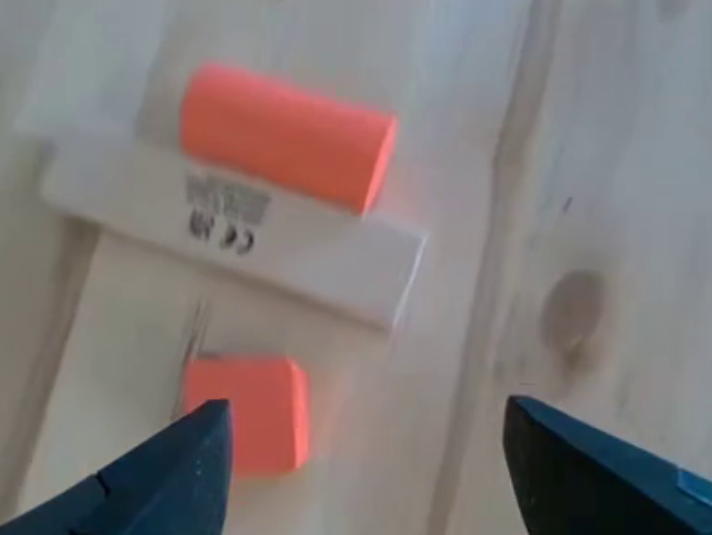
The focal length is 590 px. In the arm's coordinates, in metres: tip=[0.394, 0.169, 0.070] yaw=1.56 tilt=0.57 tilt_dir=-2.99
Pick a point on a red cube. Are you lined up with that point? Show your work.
Red cube: pixel (248, 414)
Where the gripper would land: (377, 427)
Error right in the picture ~ -0.034 m
Error up in the picture ~ 0.003 m
Picture right, in the arm's axes = (cos(yaw), sin(yaw)) = (cos(1.56), sin(1.56)) = (0.011, 1.000)
Picture up, in the arm's axes = (-sin(yaw), cos(yaw)) = (-1.000, 0.011)
Move = error right * picture right + error up * picture up = -0.034 * (0.011, 1.000) + 0.003 * (-1.000, 0.011) = (-0.003, -0.034) m
New position = tip + move = (0.394, 0.169) + (-0.003, -0.034) = (0.391, 0.135) m
Length of the move = sqrt((-0.003)**2 + (-0.034)**2) = 0.034 m
Lined up (within 0.02 m)? 0.034 >= 0.02, so no
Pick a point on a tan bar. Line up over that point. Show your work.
Tan bar: pixel (232, 225)
Where the gripper would land: (377, 427)
Error right in the picture ~ -0.044 m
Error up in the picture ~ 0.062 m
Picture right, in the arm's axes = (cos(yaw), sin(yaw)) = (cos(1.56), sin(1.56)) = (0.011, 1.000)
Picture up, in the arm's axes = (-sin(yaw), cos(yaw)) = (-1.000, 0.011)
Move = error right * picture right + error up * picture up = -0.044 * (0.011, 1.000) + 0.062 * (-1.000, 0.011) = (-0.062, -0.043) m
New position = tip + move = (0.394, 0.169) + (-0.062, -0.043) = (0.332, 0.126) m
Length of the move = sqrt((-0.062)**2 + (-0.043)**2) = 0.075 m
Already lined up (within 0.02 m)? 0.075 >= 0.02, so no
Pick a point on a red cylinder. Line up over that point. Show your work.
Red cylinder: pixel (288, 134)
Where the gripper would land: (377, 427)
Error right in the picture ~ -0.025 m
Error up in the picture ~ 0.085 m
Picture right, in the arm's axes = (cos(yaw), sin(yaw)) = (cos(1.56), sin(1.56)) = (0.011, 1.000)
Picture up, in the arm's axes = (-sin(yaw), cos(yaw)) = (-1.000, 0.011)
Move = error right * picture right + error up * picture up = -0.025 * (0.011, 1.000) + 0.085 * (-1.000, 0.011) = (-0.085, -0.024) m
New position = tip + move = (0.394, 0.169) + (-0.085, -0.024) = (0.309, 0.145) m
Length of the move = sqrt((-0.085)**2 + (-0.024)**2) = 0.088 m
Already lined up (within 0.02 m)? 0.088 >= 0.02, so no
